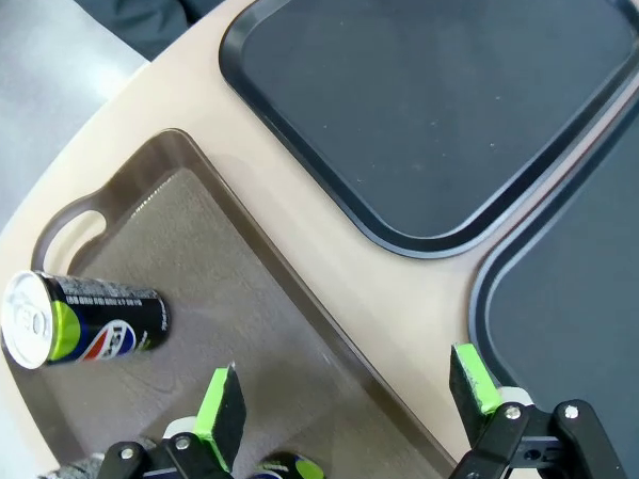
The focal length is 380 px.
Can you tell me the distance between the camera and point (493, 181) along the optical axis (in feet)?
0.79

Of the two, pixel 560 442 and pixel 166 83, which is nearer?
pixel 560 442

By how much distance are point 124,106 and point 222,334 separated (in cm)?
22.1

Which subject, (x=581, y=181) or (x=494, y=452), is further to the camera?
(x=581, y=181)

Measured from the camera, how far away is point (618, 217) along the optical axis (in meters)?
0.22

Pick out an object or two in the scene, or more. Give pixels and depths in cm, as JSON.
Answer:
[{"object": "brown tray", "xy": [218, 272], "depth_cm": 26.3}]

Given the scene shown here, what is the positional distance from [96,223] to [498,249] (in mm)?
311

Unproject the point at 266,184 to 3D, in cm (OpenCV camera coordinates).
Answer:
(-3.8, -3.9, 26.9)

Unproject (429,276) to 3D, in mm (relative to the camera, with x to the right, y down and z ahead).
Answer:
(72, 24, 243)

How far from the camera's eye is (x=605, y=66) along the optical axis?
23.6 cm

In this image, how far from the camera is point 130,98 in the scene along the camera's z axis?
0.30 m

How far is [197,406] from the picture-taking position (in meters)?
0.25

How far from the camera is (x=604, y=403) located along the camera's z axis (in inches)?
8.08

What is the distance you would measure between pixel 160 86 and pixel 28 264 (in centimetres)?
21.3

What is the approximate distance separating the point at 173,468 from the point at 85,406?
265 mm

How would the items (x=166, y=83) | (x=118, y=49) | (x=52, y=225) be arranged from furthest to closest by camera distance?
1. (x=118, y=49)
2. (x=166, y=83)
3. (x=52, y=225)

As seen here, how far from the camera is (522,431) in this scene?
78mm

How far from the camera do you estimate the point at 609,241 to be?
221mm
